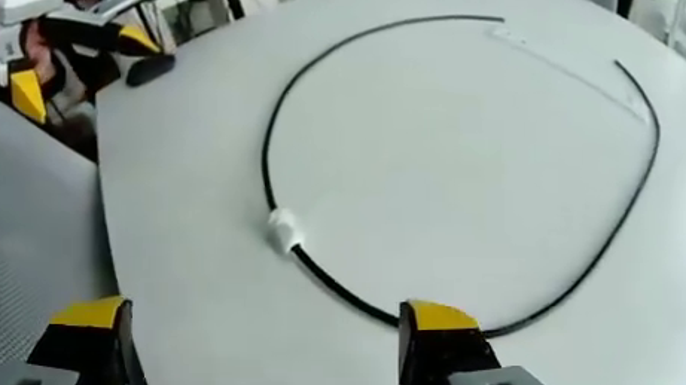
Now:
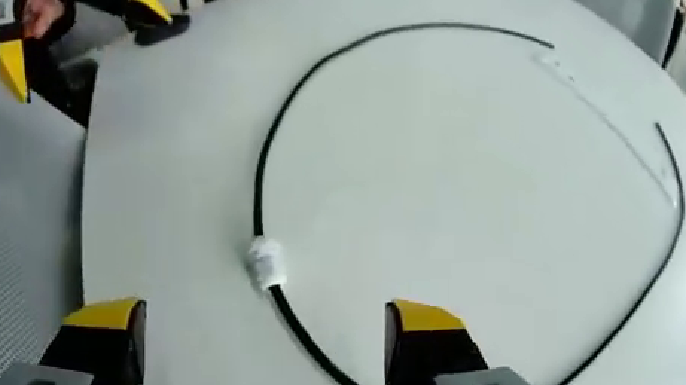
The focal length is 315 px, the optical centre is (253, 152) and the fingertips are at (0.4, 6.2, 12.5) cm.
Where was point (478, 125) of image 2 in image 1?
[445, 96]
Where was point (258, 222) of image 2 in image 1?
[270, 198]
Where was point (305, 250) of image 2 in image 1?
[319, 220]
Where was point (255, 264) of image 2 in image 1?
[275, 232]
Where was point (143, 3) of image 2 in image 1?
[133, 38]
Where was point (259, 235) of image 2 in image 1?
[274, 208]
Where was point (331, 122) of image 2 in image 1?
[318, 116]
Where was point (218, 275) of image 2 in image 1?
[243, 250]
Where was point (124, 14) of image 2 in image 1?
[116, 49]
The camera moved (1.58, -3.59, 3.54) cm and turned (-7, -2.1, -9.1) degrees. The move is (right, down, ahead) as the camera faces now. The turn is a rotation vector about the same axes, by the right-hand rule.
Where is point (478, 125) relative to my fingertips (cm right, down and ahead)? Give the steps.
In image 1: (445, 96)
Lens distortion: noticeable, but triangulation still works here
Corrected for the turn = (445, 96) rotated by (7, 2.1, 9.1) degrees = (476, 88)
Disparity in y = 88 - 125 = -37 px
Pixels from centre = 88 - 152 = -64 px
Depth = (focal length · move down - pixels from centre · move ahead) / disparity = (315 · (-3.59) - (-64) · 3.54) / (-37) = (-1130.85 - (-226.56)) / (-37) = -904.29 / (-37) = 24.4 cm
Right of the camera ≈ 21.4 cm
Down from the camera ≈ -2.6 cm
Offset = (right, down, depth) - fingertips = (21.4, -2.6, 24.4) - (0.4, 6.2, 12.5) = (21.0, -8.8, 11.9) cm
If I closed now, would that point be between the fingertips? no
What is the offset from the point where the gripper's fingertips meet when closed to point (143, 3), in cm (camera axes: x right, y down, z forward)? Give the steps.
In image 1: (133, 38)
Lens distortion: too large to triangulate
Estimated depth ≈ 24.3 cm
Right of the camera ≈ -9.7 cm
Down from the camera ≈ -13.1 cm
Offset = (right, down, depth) - fingertips = (-9.7, -13.1, 24.3) - (0.4, 6.2, 12.5) = (-10.1, -19.3, 11.8) cm
If I closed now, would that point be between the fingertips? no
